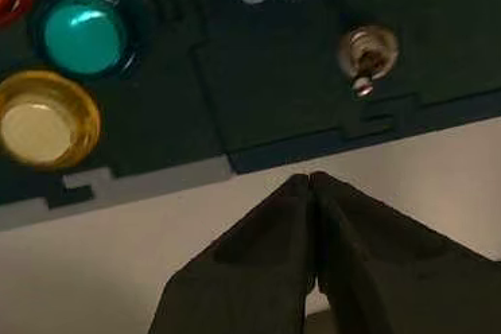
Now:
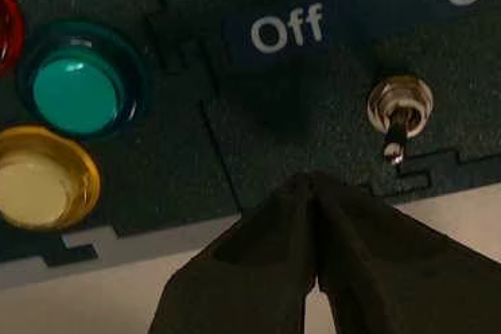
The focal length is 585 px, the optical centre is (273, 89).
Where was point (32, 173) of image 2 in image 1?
[40, 114]
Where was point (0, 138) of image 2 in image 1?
[11, 80]
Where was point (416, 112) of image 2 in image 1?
[382, 57]
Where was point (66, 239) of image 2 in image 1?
[66, 179]
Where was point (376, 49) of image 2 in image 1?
[347, 1]
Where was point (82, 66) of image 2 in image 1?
[89, 14]
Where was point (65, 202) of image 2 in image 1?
[68, 141]
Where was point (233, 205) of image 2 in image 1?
[219, 146]
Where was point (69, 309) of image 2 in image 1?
[56, 274]
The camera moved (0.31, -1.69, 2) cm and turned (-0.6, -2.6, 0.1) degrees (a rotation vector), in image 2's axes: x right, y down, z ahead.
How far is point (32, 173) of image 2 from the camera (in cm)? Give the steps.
Match in image 1: (40, 114)
Lens distortion: small
With the camera's turn undone = (40, 114) rotated by (0.6, 2.6, -0.1) degrees = (70, 108)
Shift in y = 108 - 173 = -65 px
Pixels from centre = 108 - 89 = 19 px
Depth = (focal length * move down - pixels from centre * move ahead) / shift = (585 * (-1.69) - 19 * 2) / (-65) = (-988.65 - 38) / (-65) = -1026.65 / (-65) = 15.8 cm
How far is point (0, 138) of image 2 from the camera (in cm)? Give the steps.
Match in image 1: (11, 80)
Lens distortion: small
With the camera's turn undone = (11, 80) rotated by (0.6, 2.6, -0.1) degrees = (42, 75)
Shift in y = 75 - 138 = -63 px
Pixels from centre = 75 - 89 = -14 px
Depth = (focal length * move down - pixels from centre * move ahead) / shift = (585 * (-1.69) - (-14) * 2) / (-63) = (-988.65 - (-28)) / (-63) = -960.65 / (-63) = 15.2 cm
